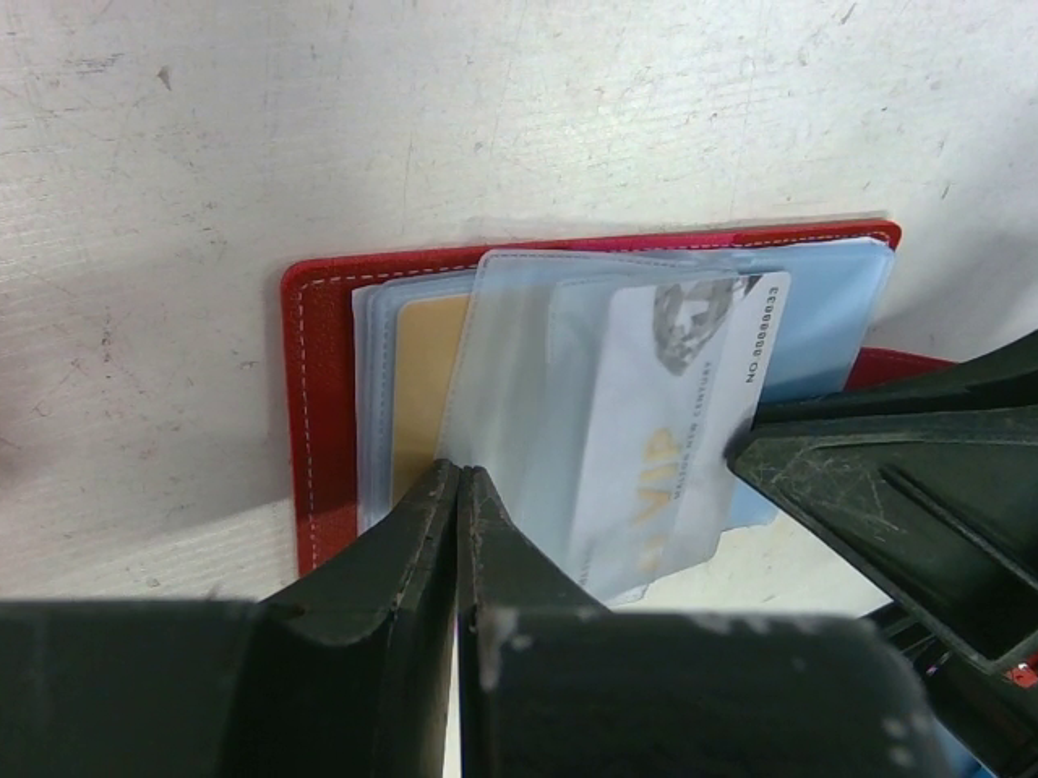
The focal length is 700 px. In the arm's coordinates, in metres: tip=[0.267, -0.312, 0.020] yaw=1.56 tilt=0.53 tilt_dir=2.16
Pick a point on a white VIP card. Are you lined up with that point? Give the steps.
White VIP card: pixel (688, 344)
Spot straight below the gripper: (434, 443)
Error right in the picture ≈ 0.057 m
Error up in the picture ≈ 0.019 m
Picture right, in the arm's axes = (cos(yaw), sin(yaw)) = (cos(1.56), sin(1.56)) = (0.011, 1.000)
Picture up, in the arm's axes = (-sin(yaw), cos(yaw)) = (-1.000, 0.011)
Move = error right * picture right + error up * picture up = 0.057 * (0.011, 1.000) + 0.019 * (-1.000, 0.011) = (-0.018, 0.057) m
Goal = tip + move = (0.267, -0.312) + (-0.018, 0.057) = (0.249, -0.255) m
Distance to move = sqrt((-0.018)^2 + 0.057^2) = 0.060 m
Lined up (within 0.02 m)? 0.060 >= 0.02, so no
